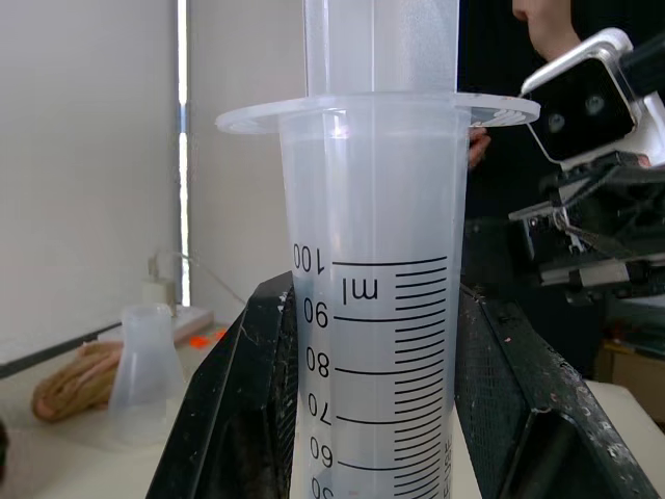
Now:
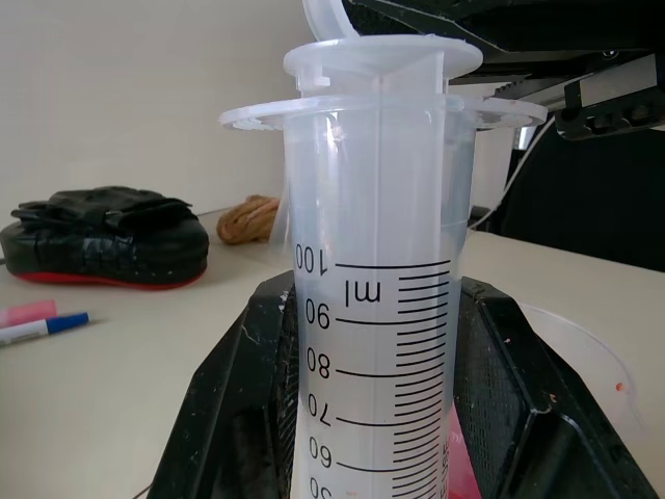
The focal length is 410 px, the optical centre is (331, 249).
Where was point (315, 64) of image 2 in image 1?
moved
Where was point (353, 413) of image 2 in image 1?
moved
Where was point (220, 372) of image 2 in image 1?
on the gripper
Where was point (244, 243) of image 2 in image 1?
[83, 409]
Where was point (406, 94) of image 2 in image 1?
moved
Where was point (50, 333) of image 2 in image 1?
out of view
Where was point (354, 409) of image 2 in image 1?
moved
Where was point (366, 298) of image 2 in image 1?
moved
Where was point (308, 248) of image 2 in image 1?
moved
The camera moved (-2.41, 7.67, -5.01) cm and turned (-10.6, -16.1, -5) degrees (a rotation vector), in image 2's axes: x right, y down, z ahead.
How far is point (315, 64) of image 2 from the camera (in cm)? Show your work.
Same point in image 1: it moved, so can't triangulate
Estimated depth ≈ 7.2 cm
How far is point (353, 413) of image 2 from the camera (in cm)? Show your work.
Same point in image 1: it moved, so can't triangulate
Estimated depth ≈ 8.2 cm
